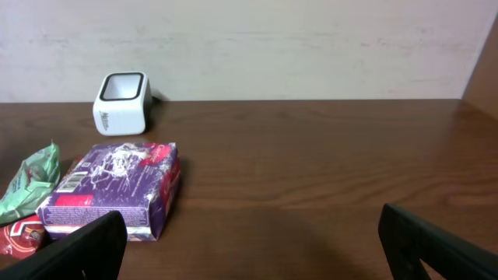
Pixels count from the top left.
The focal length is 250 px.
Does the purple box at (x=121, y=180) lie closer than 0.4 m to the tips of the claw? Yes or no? yes
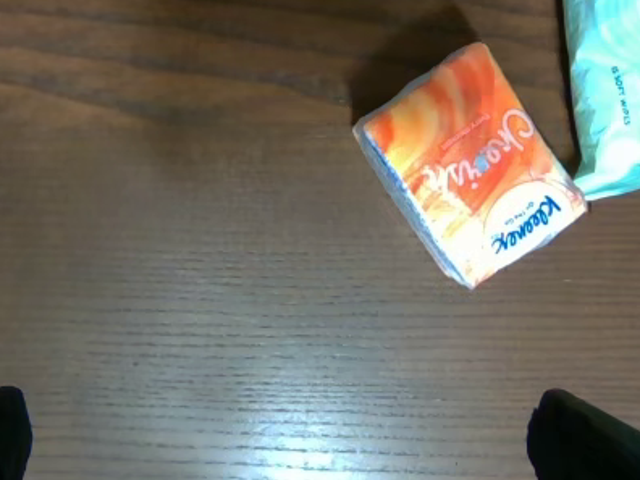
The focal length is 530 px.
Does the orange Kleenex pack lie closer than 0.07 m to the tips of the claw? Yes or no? no
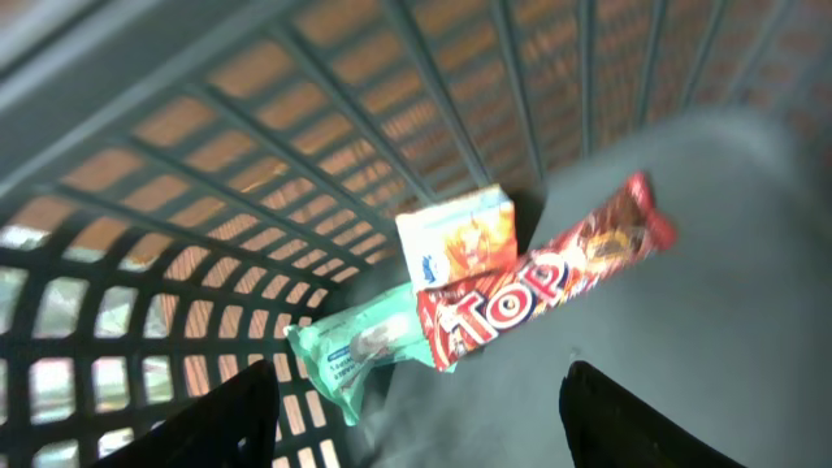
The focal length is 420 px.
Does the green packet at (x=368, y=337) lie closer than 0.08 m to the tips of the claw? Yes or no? no
